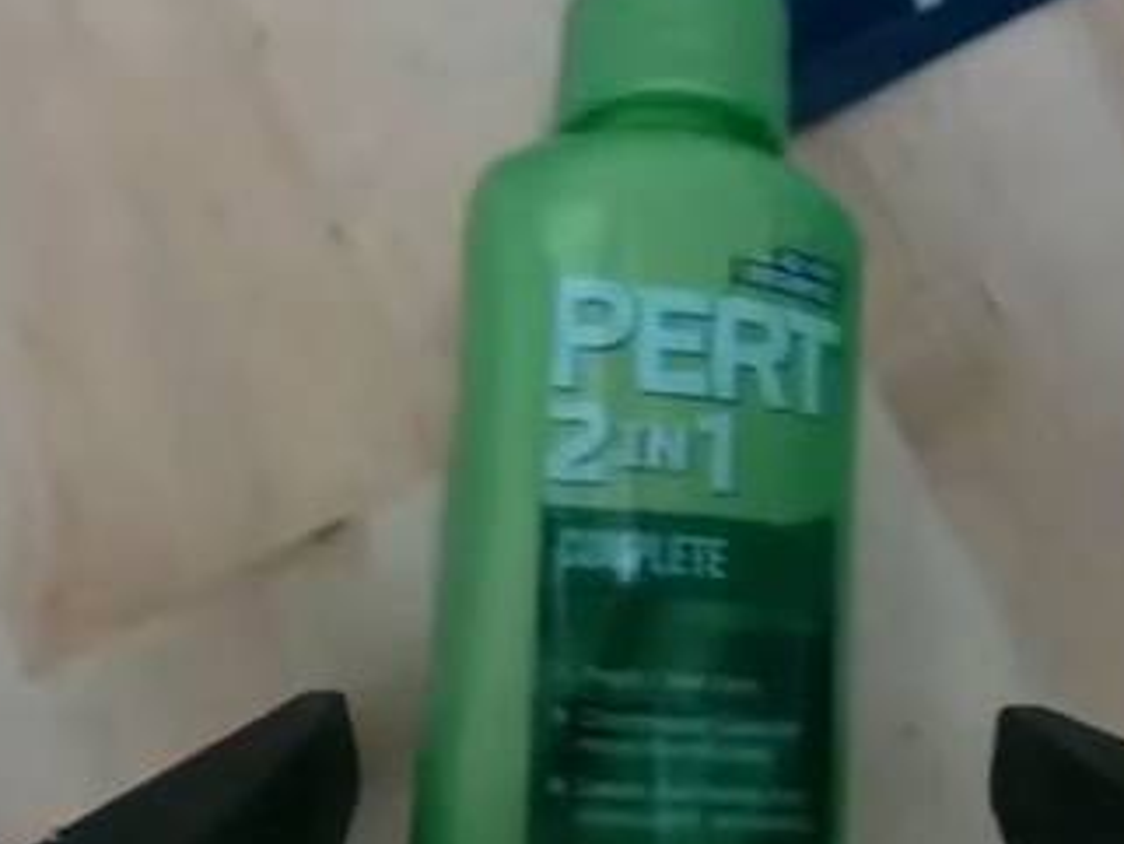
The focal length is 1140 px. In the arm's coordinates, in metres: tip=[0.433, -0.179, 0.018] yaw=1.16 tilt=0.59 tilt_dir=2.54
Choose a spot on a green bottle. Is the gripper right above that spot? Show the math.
Green bottle: at (646, 509)
Spot straight below the gripper: (674, 748)
Error right in the picture: about -0.009 m
Error up in the picture: about 0.015 m
Picture right, in the arm's axes = (cos(yaw), sin(yaw)) = (cos(1.16), sin(1.16)) = (0.399, 0.917)
Picture up, in the arm's axes = (-sin(yaw), cos(yaw)) = (-0.917, 0.399)
Move = error right * picture right + error up * picture up = -0.009 * (0.399, 0.917) + 0.015 * (-0.917, 0.399) = (-0.017, -0.002) m
New position = tip + move = (0.433, -0.179) + (-0.017, -0.002) = (0.416, -0.181) m
Distance to move = sqrt((-0.017)^2 + (-0.002)^2) = 0.017 m
Lined up (within 0.02 m)? 0.017 < 0.02, so yes
